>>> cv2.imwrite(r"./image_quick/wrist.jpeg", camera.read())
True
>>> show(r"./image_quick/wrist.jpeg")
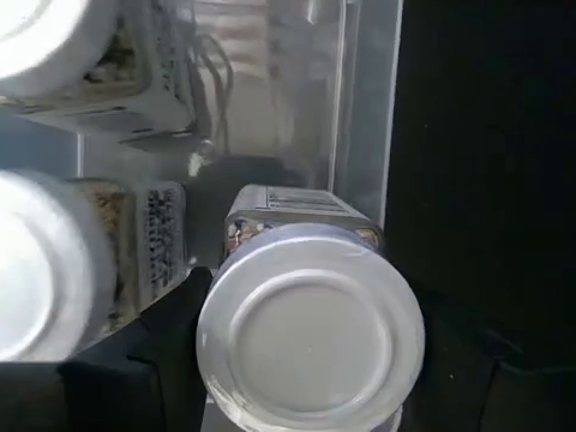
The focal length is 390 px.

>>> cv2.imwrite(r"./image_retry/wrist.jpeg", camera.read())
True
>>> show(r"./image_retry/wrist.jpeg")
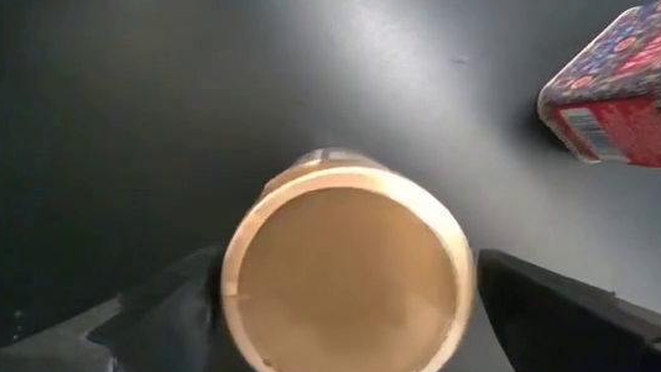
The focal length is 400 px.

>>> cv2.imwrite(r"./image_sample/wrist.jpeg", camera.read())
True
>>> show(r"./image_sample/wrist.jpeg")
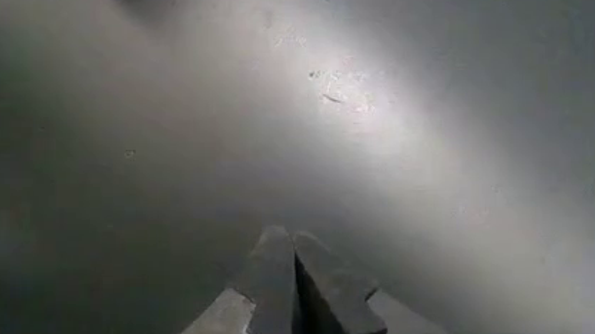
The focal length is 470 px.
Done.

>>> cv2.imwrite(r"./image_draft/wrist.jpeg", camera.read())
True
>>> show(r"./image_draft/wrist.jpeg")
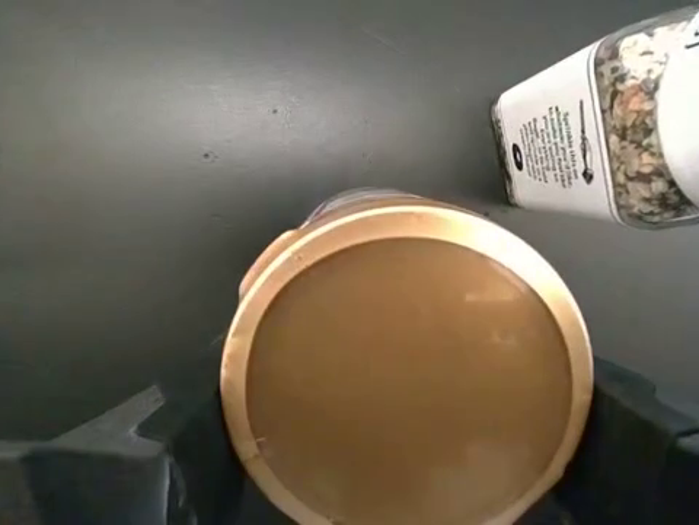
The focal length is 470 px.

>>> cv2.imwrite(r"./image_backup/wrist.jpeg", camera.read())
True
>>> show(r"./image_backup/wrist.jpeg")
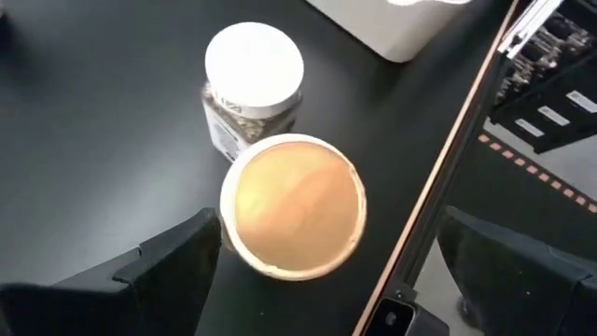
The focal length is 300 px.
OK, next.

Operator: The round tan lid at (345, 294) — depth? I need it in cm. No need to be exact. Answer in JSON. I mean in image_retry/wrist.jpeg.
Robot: {"result_cm": 9}
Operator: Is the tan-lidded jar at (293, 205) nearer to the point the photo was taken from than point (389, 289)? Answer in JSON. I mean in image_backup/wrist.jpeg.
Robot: {"result": true}
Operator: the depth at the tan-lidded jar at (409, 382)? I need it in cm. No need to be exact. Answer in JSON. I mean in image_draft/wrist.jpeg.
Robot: {"result_cm": 8}
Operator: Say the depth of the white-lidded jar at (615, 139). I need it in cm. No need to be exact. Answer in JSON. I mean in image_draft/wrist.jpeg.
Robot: {"result_cm": 10}
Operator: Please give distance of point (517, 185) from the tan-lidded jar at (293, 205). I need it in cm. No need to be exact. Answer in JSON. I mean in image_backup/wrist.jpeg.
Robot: {"result_cm": 128}
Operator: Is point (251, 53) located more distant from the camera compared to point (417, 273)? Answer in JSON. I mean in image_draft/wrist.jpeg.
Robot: {"result": true}
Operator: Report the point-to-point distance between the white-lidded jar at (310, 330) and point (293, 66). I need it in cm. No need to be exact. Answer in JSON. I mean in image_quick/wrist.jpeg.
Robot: {"result_cm": 14}
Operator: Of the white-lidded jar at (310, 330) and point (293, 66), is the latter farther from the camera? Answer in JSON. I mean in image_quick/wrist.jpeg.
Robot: {"result": true}
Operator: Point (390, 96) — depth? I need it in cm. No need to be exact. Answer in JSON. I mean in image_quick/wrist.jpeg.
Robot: {"result_cm": 18}
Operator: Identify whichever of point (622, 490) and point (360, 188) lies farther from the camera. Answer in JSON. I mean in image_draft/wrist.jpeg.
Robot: {"result": "point (360, 188)"}
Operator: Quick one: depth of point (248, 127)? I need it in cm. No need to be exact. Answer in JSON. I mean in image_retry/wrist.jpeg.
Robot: {"result_cm": 19}
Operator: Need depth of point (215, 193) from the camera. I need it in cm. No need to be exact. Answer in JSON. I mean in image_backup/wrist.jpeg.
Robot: {"result_cm": 22}
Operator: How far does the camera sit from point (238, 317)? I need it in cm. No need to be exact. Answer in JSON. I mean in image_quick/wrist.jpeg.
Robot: {"result_cm": 7}
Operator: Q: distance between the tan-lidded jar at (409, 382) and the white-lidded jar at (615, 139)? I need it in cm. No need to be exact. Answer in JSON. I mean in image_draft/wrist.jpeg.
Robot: {"result_cm": 7}
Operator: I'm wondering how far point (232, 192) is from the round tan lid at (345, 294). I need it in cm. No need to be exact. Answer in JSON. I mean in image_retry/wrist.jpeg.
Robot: {"result_cm": 12}
